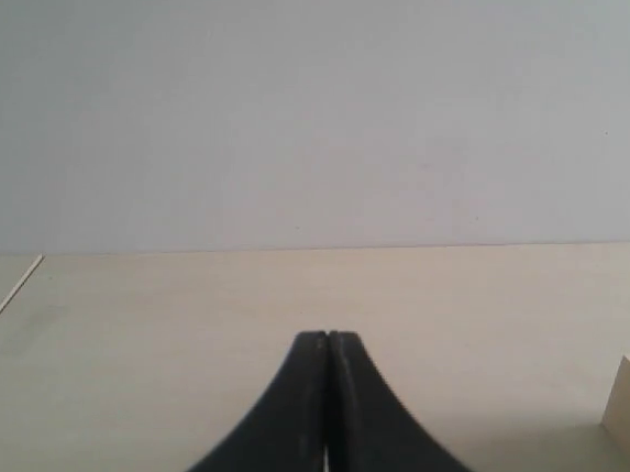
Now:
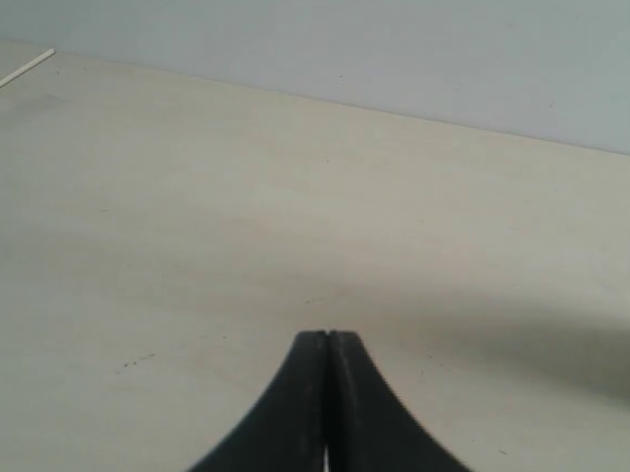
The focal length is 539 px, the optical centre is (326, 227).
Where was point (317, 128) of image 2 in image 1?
[286, 280]
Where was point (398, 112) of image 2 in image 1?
[352, 246]
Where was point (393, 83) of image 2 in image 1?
[342, 224]
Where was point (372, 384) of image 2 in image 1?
on the gripper
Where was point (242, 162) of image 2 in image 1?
[229, 332]
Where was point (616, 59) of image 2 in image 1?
[518, 174]
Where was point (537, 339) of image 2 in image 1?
[503, 451]
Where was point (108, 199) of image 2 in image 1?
[122, 402]
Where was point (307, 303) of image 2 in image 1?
hidden
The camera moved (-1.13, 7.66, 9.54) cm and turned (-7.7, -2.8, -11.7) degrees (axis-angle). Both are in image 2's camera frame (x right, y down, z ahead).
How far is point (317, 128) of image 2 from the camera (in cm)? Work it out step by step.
Match in image 1: (286, 280)
Lens distortion: small
Corrected for the turn = (286, 280) rotated by (7.7, 2.8, 11.7) degrees = (310, 201)
Parallax in y = 201 − 128 = 73 px
Pixels from centre = 201 − 227 = -26 px
Depth = (focal length × move down − pixels from centre × move ahead) / parallax = (539 × 7.66 − (-26) × 9.54) / 73 = (4128.74 − (-248.04)) / 73 = 4376.78 / 73 = 60.0 cm
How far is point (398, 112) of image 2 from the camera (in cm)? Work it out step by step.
Match in image 1: (352, 246)
Lens distortion: small
Corrected for the turn = (352, 246) rotated by (7.7, 2.8, 11.7) degrees = (381, 181)
Parallax in y = 181 − 112 = 69 px
Pixels from centre = 181 − 227 = -46 px
Depth = (focal length × move down − pixels from centre × move ahead) / parallax = (539 × 7.66 − (-46) × 9.54) / 69 = (4128.74 − (-438.84)) / 69 = 4567.58 / 69 = 66.2 cm
